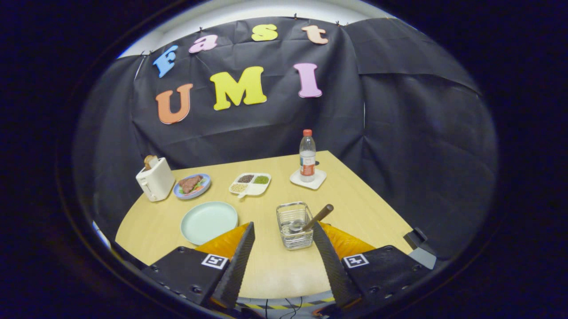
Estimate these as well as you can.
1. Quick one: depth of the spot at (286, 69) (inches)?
30.3 inches.
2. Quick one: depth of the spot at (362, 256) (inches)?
2.4 inches.
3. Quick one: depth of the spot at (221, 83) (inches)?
28.3 inches.
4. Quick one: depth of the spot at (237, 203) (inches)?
18.7 inches.
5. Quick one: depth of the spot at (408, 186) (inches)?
24.0 inches.
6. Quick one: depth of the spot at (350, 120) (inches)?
36.5 inches.
